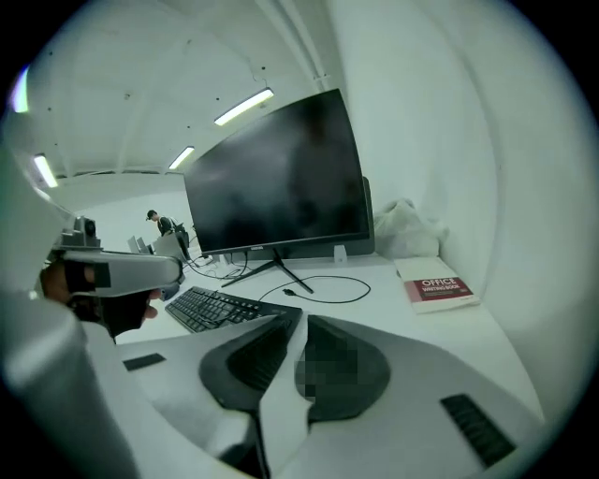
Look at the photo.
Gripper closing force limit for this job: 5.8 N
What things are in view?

A monitor, a keyboard, a cable, a plastic bag, a red and white book, a desk, ceiling lights, a person in the background and gripper parts are in view.

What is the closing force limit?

5.8 N

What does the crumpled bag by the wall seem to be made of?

It seems to be made of thin, translucent plastic.

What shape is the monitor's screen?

The screen is a wide rectangle, though the lens makes it look curved.

Please verify whether the lens is less than 52 centimetres from the surface at (308, 140).

Yes.

What's the camera's distance to the surface at (192, 172) (cm)?

40.8 centimetres.

How much farther into the scene does the keyboard located at (220, 308) lie than the surface at (295, 341) (cm)?

8.7 centimetres.

